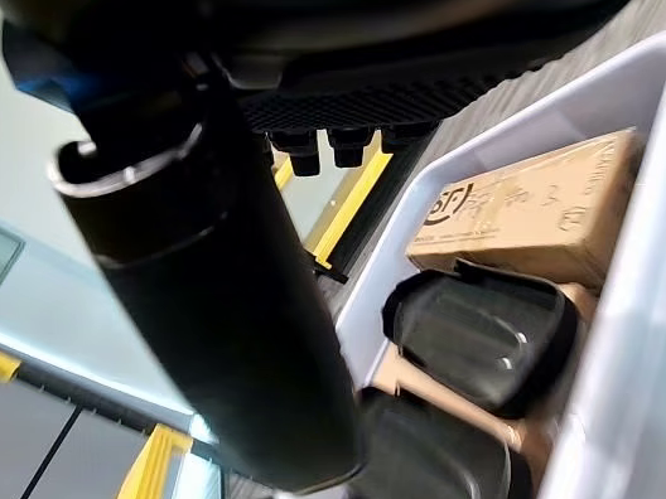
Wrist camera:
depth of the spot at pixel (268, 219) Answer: 0.062 m.
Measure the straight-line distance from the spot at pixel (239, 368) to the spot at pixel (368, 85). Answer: 0.053 m.
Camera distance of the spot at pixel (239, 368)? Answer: 0.067 m.
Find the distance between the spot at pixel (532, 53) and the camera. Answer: 0.066 m.
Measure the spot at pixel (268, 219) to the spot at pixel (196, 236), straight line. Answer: 0.012 m.
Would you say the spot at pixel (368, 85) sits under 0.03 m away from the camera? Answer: No.
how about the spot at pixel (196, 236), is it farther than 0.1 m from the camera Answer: No.
